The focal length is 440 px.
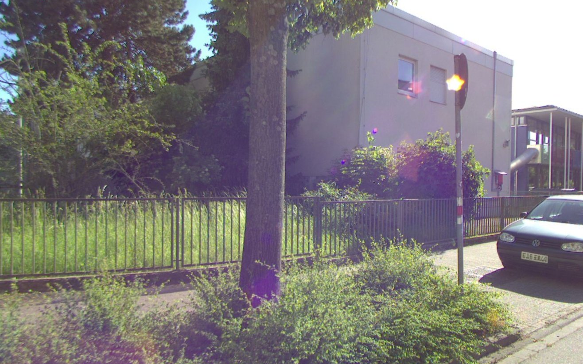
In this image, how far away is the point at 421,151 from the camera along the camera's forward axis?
11.9 m

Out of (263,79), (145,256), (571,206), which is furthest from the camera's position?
(571,206)

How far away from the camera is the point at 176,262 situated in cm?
680

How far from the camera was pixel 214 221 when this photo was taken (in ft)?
31.8

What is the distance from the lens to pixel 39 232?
23.4ft

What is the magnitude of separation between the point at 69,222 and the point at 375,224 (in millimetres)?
5748

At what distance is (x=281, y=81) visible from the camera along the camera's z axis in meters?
3.44

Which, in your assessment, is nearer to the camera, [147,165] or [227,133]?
[147,165]

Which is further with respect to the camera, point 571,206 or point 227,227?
point 571,206

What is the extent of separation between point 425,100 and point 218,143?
9.49 m

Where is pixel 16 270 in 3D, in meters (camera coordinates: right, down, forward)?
(-3.90, 1.22, 6.34)

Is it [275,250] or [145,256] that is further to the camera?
[275,250]

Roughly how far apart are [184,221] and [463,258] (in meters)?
5.72

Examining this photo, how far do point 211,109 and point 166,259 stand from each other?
9161mm

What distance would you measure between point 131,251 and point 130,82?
109 inches

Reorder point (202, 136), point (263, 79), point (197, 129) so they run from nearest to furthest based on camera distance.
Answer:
1. point (263, 79)
2. point (202, 136)
3. point (197, 129)

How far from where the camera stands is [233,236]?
279 inches

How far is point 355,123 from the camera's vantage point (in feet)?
53.4

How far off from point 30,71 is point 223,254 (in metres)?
5.92

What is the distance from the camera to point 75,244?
7037 millimetres

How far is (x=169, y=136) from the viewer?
8.65 meters

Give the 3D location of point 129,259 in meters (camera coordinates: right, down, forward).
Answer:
(-2.46, 1.15, 6.77)

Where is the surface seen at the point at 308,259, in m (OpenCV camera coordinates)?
(0.31, 1.32, 7.72)
